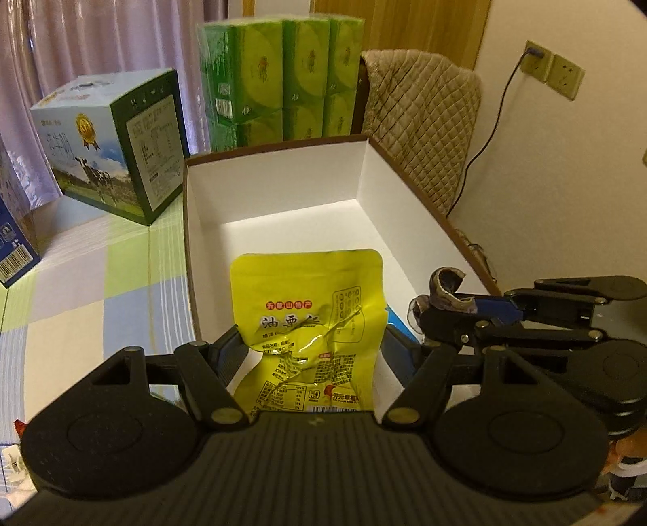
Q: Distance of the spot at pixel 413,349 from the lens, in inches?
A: 4.3 inches
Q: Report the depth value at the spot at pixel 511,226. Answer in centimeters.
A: 74.2 centimeters
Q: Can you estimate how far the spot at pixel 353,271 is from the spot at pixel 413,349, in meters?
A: 0.049 meters
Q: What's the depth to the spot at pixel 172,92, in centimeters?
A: 34.0 centimeters
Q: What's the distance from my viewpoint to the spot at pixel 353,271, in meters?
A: 0.143 meters
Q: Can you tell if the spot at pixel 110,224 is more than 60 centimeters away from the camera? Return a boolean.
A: False
